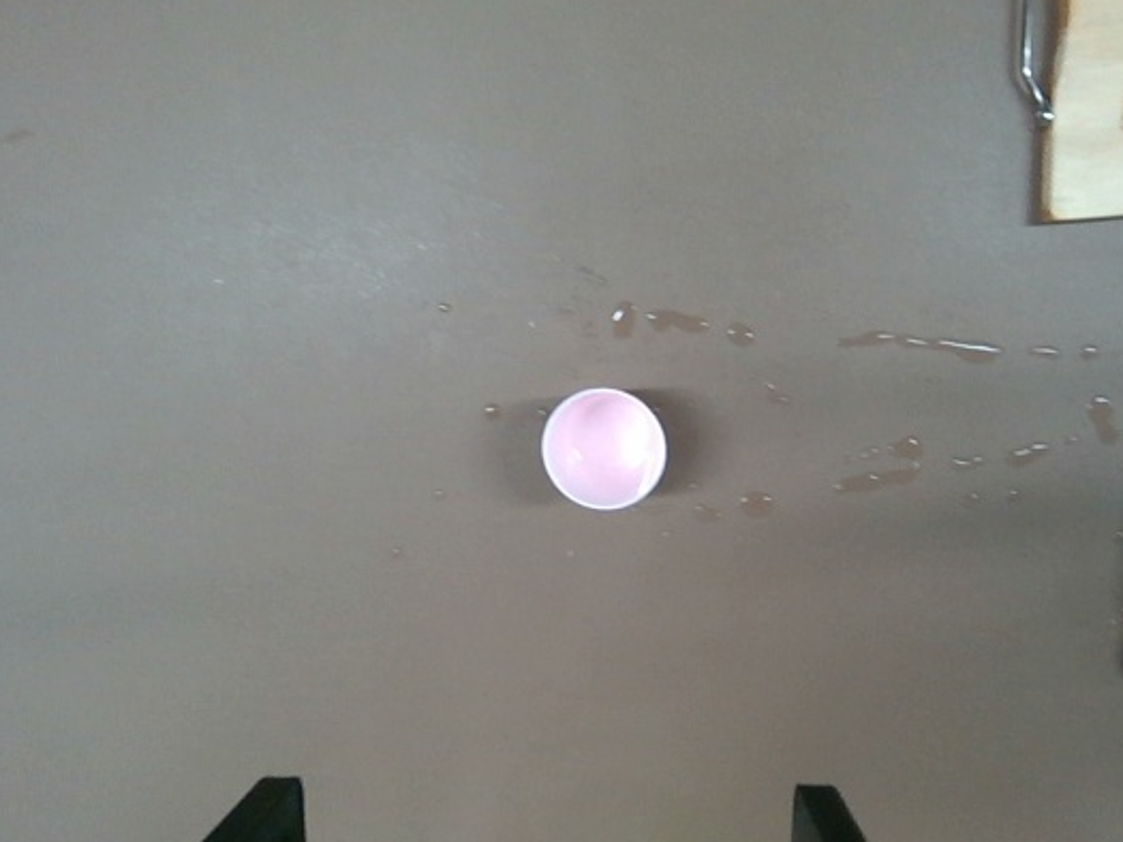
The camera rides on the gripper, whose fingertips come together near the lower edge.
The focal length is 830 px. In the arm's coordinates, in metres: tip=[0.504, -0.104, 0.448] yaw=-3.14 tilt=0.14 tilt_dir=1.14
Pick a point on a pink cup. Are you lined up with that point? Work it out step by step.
Pink cup: pixel (604, 449)
Spot straight below the gripper: (622, 489)
Gap right in the picture: about -0.013 m
Gap up in the picture: about 0.023 m
Picture right, in the arm's axes = (cos(yaw), sin(yaw)) = (cos(-3.14), sin(-3.14)) = (-1.000, -0.002)
Picture up, in the arm's axes = (-sin(yaw), cos(yaw)) = (0.002, -1.000)
Move = gap right * picture right + gap up * picture up = -0.013 * (-1.000, -0.002) + 0.023 * (0.002, -1.000) = (0.013, -0.023) m
Target = tip + move = (0.504, -0.104) + (0.013, -0.023) = (0.517, -0.127) m
Distance to move = sqrt(0.013^2 + (-0.023)^2) = 0.026 m
Lined up (within 0.02 m)? 0.026 >= 0.02, so no
